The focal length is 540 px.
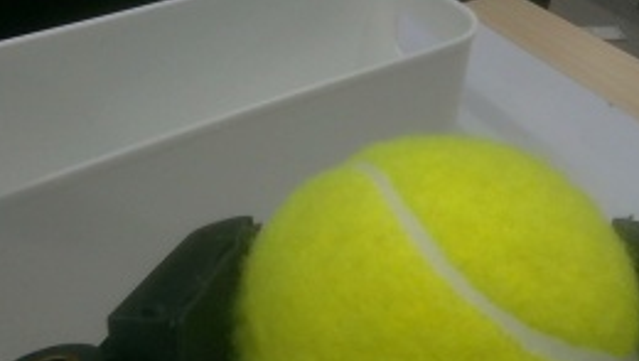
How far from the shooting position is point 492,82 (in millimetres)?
359

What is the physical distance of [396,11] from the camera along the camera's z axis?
0.275m

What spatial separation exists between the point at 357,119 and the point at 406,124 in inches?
1.10

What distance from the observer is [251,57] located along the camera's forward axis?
28.0 cm

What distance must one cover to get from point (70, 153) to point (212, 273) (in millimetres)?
218

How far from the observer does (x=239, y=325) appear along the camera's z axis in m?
0.071

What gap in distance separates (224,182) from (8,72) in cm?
10.5

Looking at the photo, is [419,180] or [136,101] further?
[136,101]

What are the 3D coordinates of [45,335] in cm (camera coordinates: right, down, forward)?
(-9.8, 5.6, 20.2)

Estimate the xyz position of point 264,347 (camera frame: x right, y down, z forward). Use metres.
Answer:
(-0.007, 0.020, 0.065)

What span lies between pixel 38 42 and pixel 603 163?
0.285m

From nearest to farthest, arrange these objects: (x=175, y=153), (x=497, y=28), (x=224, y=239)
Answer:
(x=224, y=239)
(x=175, y=153)
(x=497, y=28)

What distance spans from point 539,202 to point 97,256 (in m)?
0.168

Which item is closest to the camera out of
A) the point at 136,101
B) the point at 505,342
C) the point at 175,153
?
the point at 505,342

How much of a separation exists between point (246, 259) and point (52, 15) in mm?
1188

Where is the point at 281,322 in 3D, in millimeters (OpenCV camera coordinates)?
(-4, 17, 64)

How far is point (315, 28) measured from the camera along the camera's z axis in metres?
0.288

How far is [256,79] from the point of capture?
288 mm

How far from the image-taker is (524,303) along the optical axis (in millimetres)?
54

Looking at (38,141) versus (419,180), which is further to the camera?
(38,141)

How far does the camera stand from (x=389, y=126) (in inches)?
8.90

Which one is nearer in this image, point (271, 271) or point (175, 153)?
point (271, 271)

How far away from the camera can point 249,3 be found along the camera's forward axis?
265 millimetres
